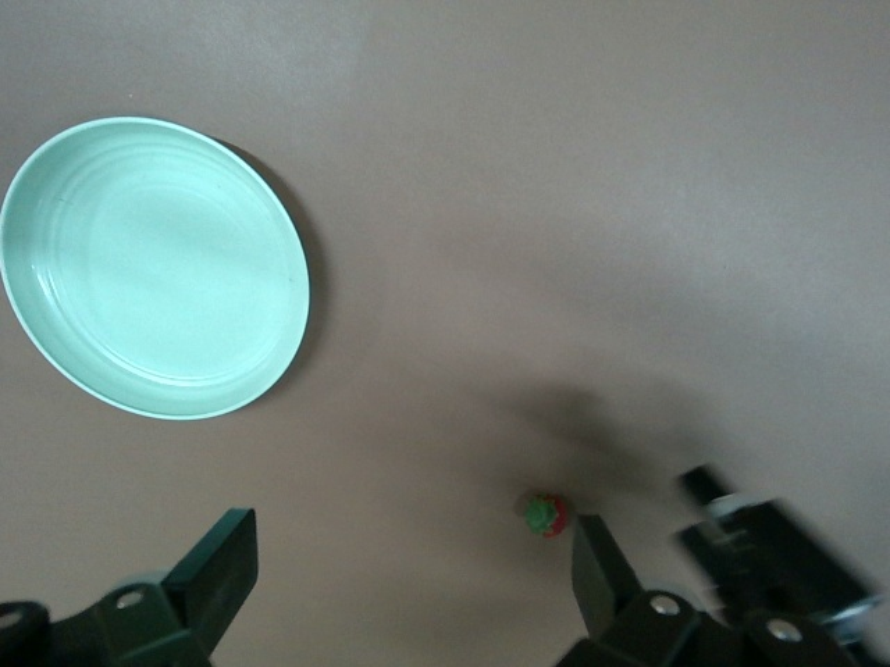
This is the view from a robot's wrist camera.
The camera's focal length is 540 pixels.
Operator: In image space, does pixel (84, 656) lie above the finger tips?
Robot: No.
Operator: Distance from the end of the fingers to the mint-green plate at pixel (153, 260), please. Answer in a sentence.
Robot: The mint-green plate at pixel (153, 260) is located 30.0 cm from the end effector's fingertips.
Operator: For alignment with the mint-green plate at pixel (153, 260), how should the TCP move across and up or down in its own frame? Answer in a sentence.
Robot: To center the mint-green plate at pixel (153, 260) on the tool axis, the gripper moves 19.1 cm left and 9.8 cm up.
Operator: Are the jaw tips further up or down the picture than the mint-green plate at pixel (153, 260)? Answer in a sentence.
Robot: In the picture, the jaw tips appear further down.
